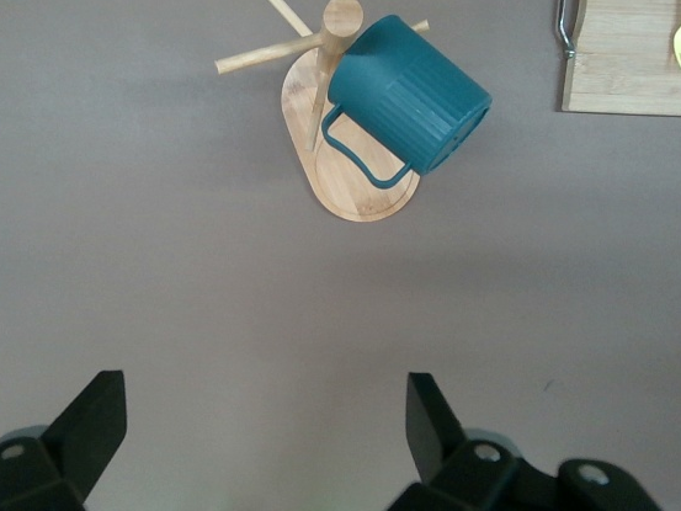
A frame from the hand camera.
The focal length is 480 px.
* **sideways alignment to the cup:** right 0.078 meters
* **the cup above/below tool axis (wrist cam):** up 0.140 meters
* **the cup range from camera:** 0.326 meters
